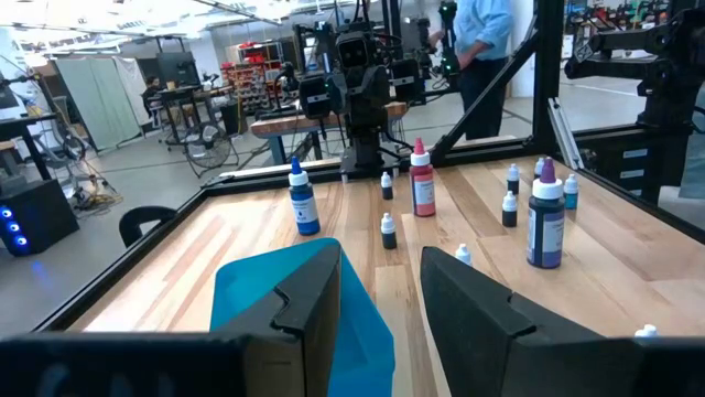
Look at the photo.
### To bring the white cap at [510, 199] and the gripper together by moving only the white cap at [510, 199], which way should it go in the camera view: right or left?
left

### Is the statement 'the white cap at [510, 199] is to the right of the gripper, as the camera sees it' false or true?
true

